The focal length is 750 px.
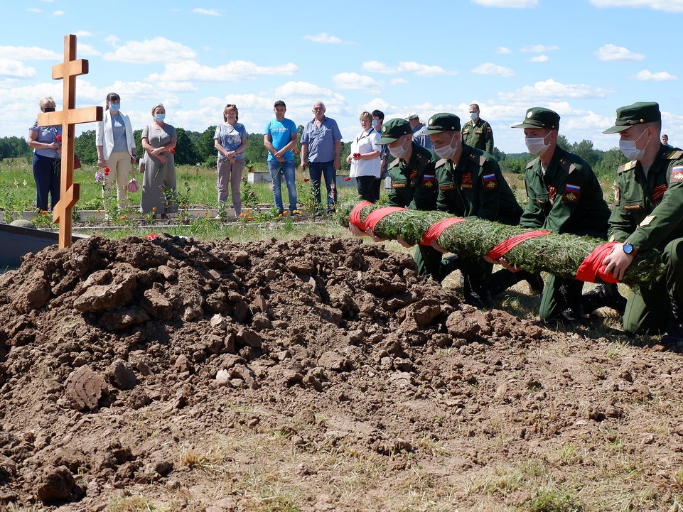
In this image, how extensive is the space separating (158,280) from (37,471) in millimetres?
1807

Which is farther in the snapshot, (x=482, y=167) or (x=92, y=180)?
(x=92, y=180)

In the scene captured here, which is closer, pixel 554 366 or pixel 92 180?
pixel 554 366

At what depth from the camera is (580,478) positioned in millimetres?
3208

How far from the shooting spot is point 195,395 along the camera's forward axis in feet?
13.1

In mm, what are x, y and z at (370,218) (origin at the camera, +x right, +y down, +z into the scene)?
(259, -333, 6644)

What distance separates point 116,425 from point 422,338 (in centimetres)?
207

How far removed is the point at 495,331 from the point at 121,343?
2426mm

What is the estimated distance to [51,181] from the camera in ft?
34.6

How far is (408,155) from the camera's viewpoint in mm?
6962

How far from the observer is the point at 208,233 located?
33.2ft

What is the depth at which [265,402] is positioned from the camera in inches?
155

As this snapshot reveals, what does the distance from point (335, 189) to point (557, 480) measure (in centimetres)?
920

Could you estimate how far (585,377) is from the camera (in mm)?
4406

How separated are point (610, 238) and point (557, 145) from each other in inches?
34.9

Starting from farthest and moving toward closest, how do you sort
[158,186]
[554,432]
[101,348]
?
[158,186] > [101,348] > [554,432]

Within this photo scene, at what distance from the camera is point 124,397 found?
403 cm

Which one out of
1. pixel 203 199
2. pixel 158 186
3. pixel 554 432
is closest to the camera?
pixel 554 432

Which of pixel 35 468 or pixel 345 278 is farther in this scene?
pixel 345 278

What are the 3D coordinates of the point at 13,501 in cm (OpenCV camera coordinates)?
(-133, 100, 312)

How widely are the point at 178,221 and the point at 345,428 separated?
7.89 metres

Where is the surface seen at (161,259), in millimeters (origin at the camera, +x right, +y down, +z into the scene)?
(-1189, 23, 5054)

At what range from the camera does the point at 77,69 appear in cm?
586
